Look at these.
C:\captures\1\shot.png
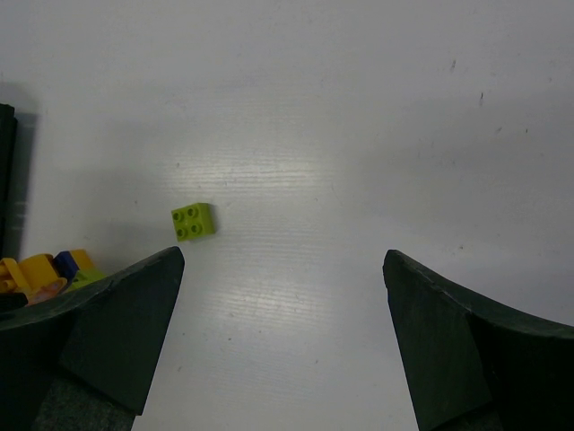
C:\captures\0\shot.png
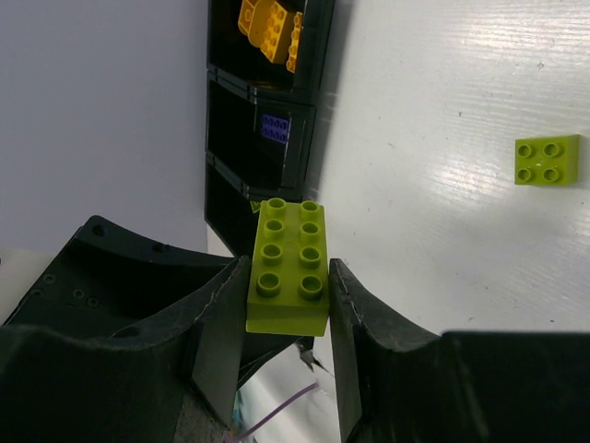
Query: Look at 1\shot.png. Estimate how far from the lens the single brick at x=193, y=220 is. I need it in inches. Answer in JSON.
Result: {"value_in": 13}
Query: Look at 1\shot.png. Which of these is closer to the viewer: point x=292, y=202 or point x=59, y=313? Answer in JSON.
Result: {"value": "point x=59, y=313"}
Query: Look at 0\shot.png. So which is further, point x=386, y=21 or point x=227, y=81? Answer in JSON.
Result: {"value": "point x=227, y=81"}
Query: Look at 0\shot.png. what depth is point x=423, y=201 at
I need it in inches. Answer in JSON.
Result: {"value_in": 13}
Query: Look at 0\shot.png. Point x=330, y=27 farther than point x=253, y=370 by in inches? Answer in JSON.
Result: {"value_in": 8}
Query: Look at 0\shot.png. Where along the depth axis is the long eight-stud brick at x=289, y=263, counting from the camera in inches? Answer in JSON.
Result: {"value_in": 6}
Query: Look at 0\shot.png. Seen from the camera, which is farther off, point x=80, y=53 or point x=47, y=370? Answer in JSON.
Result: {"value": "point x=80, y=53"}
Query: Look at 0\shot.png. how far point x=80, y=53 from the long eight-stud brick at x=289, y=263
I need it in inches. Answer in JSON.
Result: {"value_in": 24}
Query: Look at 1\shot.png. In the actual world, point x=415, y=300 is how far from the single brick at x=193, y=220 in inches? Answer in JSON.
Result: {"value_in": 10}
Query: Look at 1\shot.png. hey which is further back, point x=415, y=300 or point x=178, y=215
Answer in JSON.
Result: {"value": "point x=178, y=215"}
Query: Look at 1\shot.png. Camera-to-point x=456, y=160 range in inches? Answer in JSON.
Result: {"value_in": 11}
